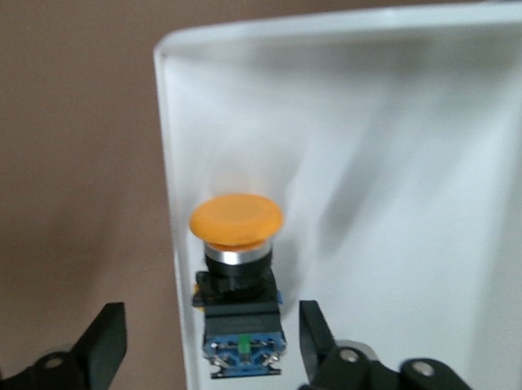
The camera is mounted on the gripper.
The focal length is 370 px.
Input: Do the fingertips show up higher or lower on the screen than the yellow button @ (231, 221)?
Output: lower
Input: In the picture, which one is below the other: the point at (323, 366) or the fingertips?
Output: the point at (323, 366)
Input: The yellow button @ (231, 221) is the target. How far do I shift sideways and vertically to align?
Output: right by 0.8cm / up by 4.2cm
